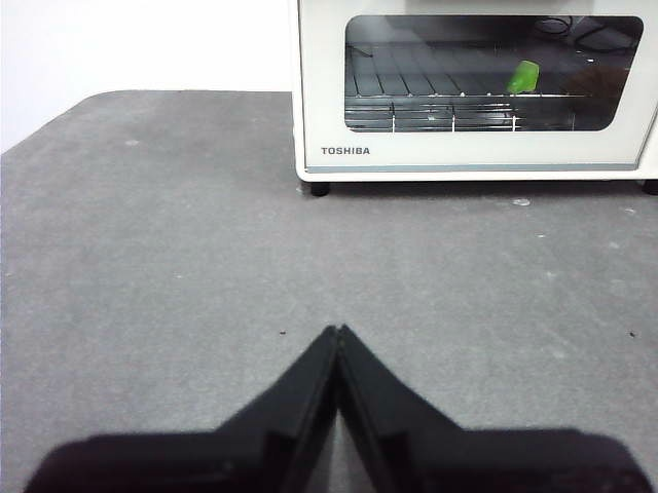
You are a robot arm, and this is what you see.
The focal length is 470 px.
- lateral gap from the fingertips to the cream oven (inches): 5.6 to the right
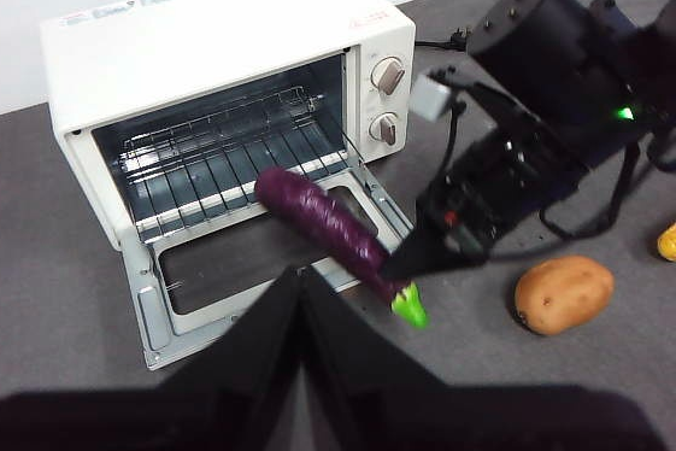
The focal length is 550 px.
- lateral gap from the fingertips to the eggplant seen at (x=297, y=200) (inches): 0.1 to the left
